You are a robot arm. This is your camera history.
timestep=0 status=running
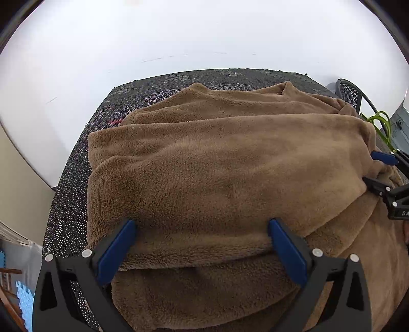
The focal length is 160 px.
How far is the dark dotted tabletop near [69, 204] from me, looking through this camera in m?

0.141 metres

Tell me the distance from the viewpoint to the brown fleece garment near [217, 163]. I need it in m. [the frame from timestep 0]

0.122 metres

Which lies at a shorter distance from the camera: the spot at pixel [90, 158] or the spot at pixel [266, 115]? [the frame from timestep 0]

the spot at pixel [90, 158]

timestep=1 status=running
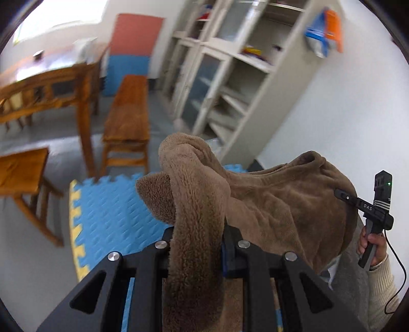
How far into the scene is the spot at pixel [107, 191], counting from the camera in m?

0.316 metres

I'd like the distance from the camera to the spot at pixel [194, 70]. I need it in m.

1.070 metres

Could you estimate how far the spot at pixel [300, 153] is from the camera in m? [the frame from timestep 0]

0.124 metres

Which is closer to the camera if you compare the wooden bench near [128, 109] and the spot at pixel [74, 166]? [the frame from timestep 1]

the wooden bench near [128, 109]

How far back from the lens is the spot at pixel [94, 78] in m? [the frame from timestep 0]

0.360 metres

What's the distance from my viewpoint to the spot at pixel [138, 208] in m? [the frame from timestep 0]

0.102 metres

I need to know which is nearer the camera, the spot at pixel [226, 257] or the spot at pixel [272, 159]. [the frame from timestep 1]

the spot at pixel [226, 257]

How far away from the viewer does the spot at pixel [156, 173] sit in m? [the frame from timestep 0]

0.117 metres

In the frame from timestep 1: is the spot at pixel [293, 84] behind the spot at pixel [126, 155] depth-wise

no

